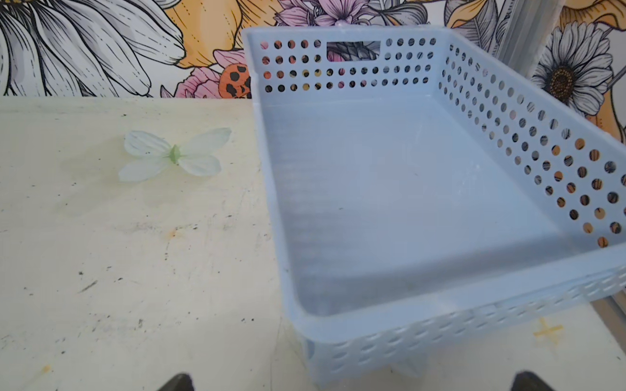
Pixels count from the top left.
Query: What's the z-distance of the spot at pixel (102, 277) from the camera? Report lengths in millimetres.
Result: Maybe 240 millimetres.
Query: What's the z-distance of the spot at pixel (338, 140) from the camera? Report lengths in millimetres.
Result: Maybe 354 millimetres.
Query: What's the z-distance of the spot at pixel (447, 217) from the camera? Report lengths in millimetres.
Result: Maybe 271 millimetres.
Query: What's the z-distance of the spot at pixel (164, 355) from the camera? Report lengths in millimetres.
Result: Maybe 199 millimetres.
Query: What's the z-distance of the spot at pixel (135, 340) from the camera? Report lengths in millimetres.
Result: Maybe 207 millimetres.
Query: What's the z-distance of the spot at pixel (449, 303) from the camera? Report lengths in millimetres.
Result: Maybe 124 millimetres.
